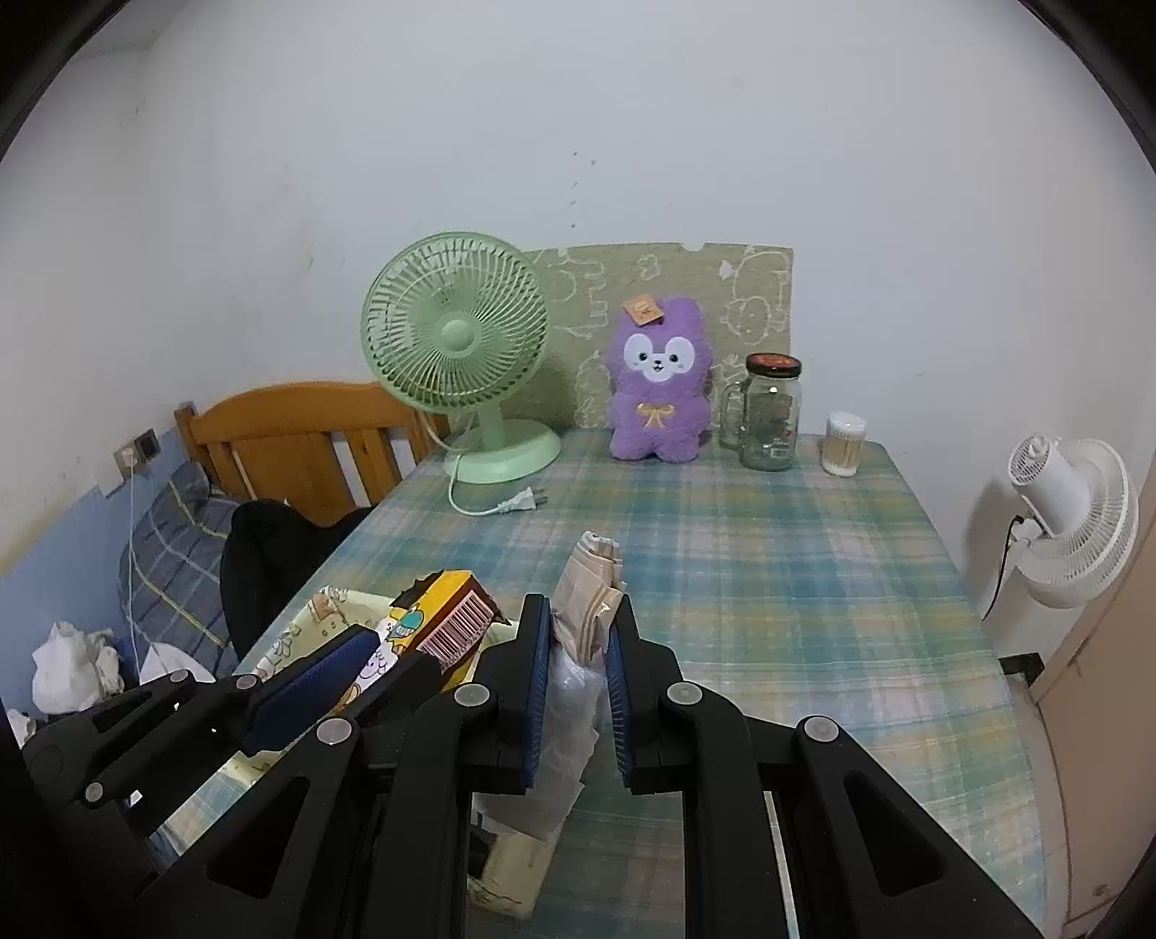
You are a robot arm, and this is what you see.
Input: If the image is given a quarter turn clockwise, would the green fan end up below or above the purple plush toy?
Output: above
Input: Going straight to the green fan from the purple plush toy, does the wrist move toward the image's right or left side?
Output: left
